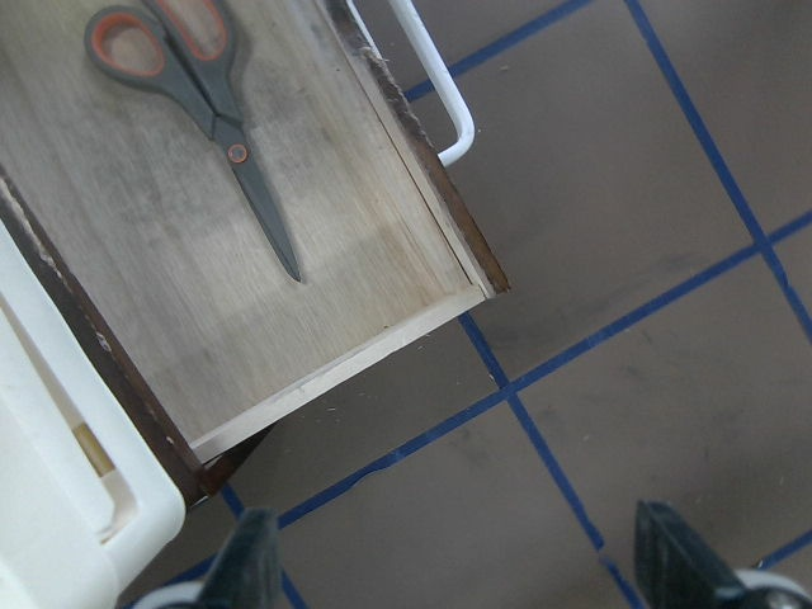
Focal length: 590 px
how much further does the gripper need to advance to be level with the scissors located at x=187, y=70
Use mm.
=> Approx. 195 millimetres.
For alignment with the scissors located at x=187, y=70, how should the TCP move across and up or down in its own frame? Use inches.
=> 5.5 inches to the left / 6.8 inches up.
